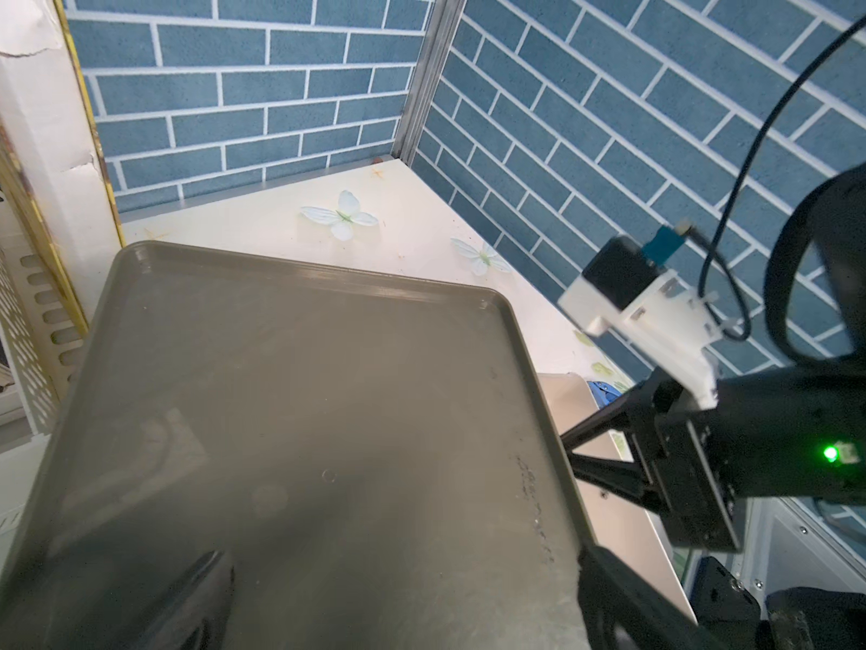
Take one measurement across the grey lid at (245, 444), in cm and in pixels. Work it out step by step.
Real size ~ 19.7 cm
Edge pixels: (50, 444), (560, 446)
Size in the image = sqrt((560 - 50)**2 + (446 - 444)**2) = 510 px
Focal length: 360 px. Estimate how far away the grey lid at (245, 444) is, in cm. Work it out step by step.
Distance from the camera = focal length * real size / size in the image = 360 * 19.7 / 510 = 13.9 cm
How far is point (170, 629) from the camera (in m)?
0.06
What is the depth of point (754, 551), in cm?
46.5
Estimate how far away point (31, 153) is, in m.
0.17
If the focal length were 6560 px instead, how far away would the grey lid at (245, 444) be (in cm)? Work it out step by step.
Distance from the camera = focal length * real size / size in the image = 6560 * 19.7 / 510 = 253.4 cm
